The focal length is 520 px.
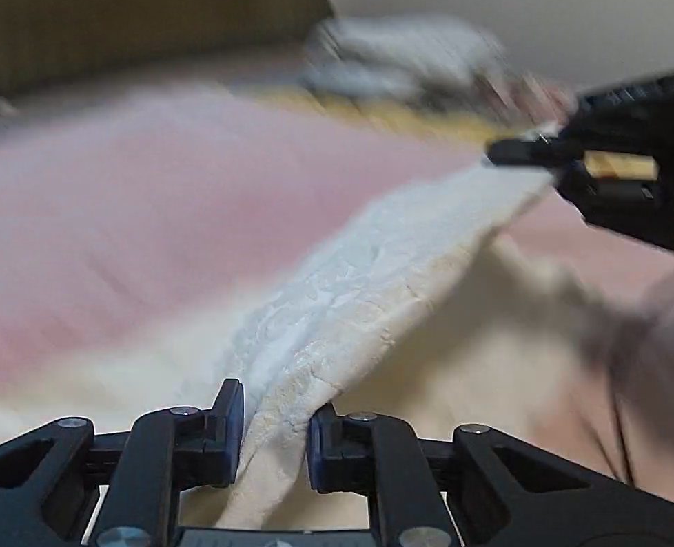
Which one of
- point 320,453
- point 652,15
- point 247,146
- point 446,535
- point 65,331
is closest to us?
point 446,535

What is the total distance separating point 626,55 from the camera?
1.601 meters

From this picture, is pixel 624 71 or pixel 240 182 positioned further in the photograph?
pixel 624 71

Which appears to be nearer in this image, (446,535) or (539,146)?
(446,535)

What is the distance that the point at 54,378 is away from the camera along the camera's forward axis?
0.740 feet

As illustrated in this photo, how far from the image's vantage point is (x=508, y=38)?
1863 mm

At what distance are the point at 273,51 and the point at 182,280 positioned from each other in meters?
1.876

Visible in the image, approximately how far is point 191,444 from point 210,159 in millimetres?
431

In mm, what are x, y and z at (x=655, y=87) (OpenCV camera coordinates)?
(158, -89, 206)

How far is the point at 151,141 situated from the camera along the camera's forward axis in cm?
53.7

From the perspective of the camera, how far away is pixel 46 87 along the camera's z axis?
129.8cm

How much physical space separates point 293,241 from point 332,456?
10.61 inches

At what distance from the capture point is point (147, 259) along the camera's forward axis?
32.4 centimetres

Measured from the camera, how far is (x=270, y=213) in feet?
1.298

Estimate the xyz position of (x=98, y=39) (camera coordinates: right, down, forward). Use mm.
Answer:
(-732, -745, 1379)

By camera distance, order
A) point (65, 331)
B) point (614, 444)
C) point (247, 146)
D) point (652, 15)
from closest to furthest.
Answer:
point (614, 444) → point (65, 331) → point (247, 146) → point (652, 15)

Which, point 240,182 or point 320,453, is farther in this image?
point 240,182

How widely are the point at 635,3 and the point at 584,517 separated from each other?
208.6 centimetres

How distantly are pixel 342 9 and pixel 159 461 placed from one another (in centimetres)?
248.3

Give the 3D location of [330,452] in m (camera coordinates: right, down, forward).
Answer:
(-0.001, 0.035, 0.098)

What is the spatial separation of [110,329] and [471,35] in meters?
1.094

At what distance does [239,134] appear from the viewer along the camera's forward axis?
57.1cm

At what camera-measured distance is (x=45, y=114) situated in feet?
3.588
